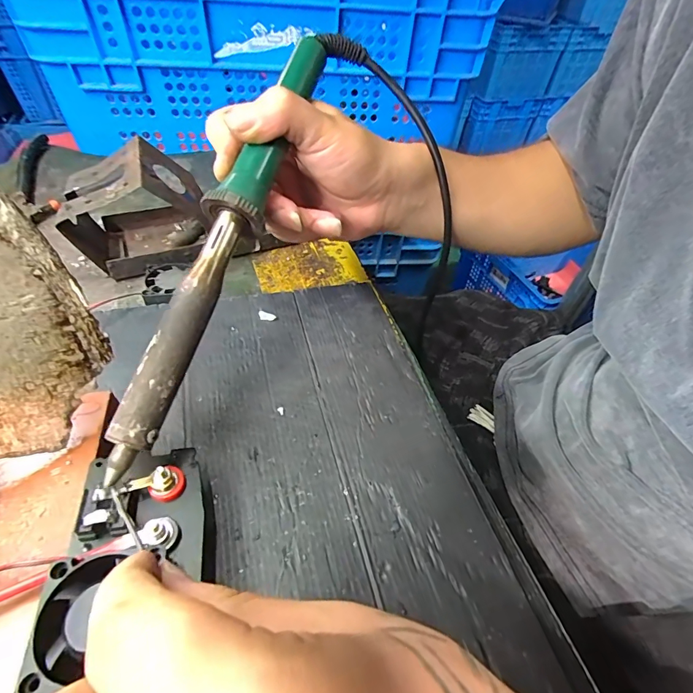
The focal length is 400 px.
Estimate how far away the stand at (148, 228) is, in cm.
31.5
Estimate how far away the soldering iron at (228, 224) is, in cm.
20.6
